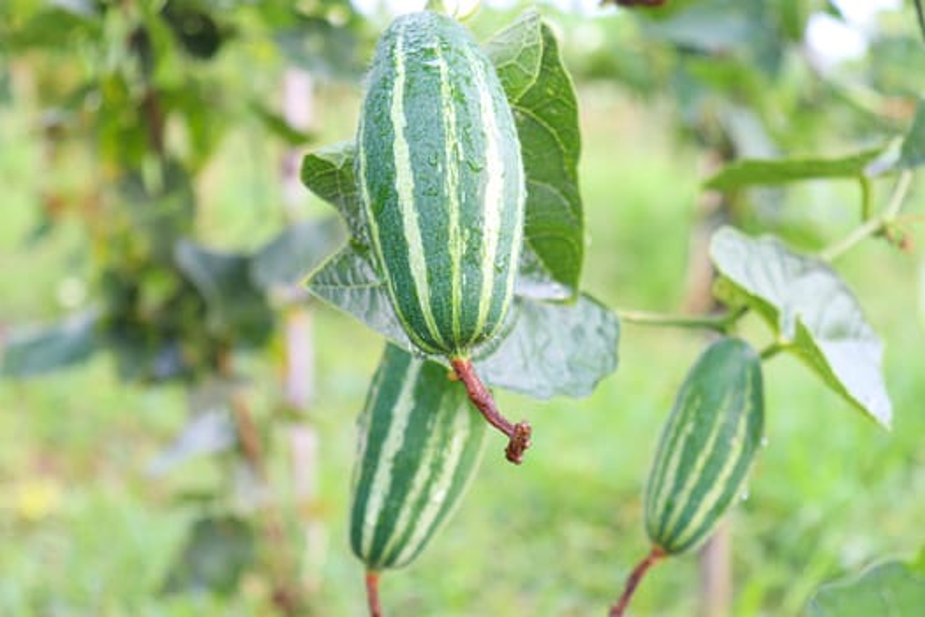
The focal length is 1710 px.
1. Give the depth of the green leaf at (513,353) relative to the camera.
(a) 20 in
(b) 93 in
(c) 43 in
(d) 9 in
(a) 20 in
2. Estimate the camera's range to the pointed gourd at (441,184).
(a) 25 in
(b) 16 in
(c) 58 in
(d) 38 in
(b) 16 in
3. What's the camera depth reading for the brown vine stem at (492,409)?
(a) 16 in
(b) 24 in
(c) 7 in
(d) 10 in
(a) 16 in
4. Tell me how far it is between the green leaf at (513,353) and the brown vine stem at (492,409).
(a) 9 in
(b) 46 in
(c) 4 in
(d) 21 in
(c) 4 in
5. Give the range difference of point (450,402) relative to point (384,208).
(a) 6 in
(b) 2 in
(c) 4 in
(c) 4 in
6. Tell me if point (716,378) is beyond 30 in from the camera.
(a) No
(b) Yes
(a) No
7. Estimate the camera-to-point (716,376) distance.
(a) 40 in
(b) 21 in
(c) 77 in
(b) 21 in
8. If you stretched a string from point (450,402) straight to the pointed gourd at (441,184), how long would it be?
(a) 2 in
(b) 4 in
(b) 4 in
